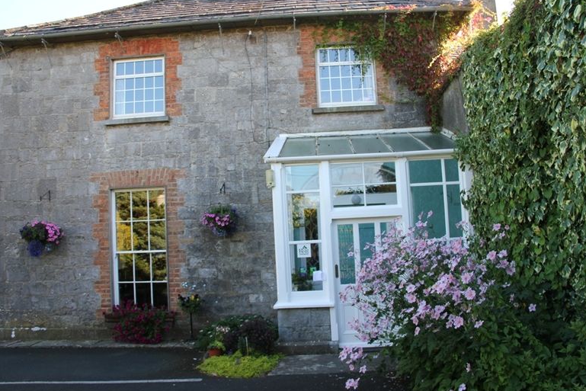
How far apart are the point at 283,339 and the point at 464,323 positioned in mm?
3840

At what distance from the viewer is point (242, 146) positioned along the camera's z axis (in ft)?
30.5

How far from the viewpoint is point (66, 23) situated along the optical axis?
10.2 metres

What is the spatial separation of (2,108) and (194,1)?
4.52 metres

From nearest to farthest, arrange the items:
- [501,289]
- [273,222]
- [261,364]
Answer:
[501,289] < [261,364] < [273,222]

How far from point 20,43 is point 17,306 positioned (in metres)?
5.14

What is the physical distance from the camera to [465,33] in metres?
9.39

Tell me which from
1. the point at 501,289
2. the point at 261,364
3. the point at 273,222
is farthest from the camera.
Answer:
the point at 273,222

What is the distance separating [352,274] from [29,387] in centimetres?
484

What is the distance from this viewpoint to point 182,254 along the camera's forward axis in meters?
9.25

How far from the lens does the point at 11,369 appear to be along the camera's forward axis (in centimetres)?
740

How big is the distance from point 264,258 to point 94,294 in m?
3.30

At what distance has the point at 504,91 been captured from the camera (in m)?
5.81

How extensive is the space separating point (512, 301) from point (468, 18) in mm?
6217

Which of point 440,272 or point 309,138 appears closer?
point 440,272

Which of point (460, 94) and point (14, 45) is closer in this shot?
point (460, 94)

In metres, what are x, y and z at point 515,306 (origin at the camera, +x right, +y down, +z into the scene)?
(2.22, 1.10, 4.99)

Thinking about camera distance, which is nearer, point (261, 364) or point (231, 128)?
point (261, 364)

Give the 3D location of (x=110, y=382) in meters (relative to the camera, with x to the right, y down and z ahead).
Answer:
(-2.42, 2.49, 6.62)

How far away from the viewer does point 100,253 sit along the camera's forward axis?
942 centimetres

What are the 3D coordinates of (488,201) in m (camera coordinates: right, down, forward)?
(2.53, 0.08, 6.47)

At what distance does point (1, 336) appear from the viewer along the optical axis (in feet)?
31.0

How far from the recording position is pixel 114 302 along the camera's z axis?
30.8 feet
